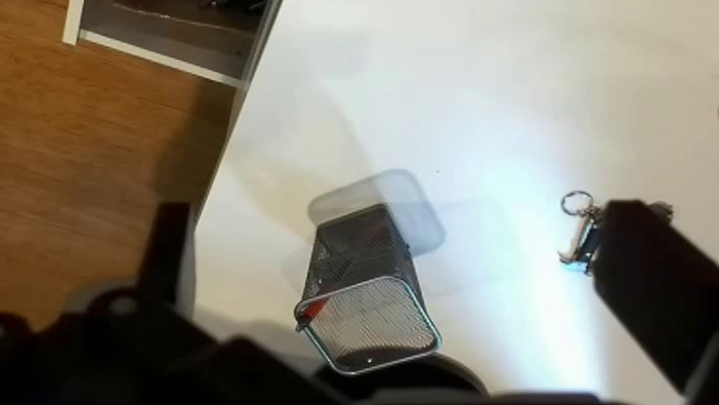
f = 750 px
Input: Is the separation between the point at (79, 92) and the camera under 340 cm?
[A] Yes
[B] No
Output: A
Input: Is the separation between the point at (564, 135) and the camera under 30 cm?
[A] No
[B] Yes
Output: A
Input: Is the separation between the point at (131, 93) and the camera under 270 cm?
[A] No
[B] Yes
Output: B
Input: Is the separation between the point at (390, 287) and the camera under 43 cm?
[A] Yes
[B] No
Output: B
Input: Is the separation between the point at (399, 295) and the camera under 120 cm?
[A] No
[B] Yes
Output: B
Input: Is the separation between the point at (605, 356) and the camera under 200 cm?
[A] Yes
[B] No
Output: A
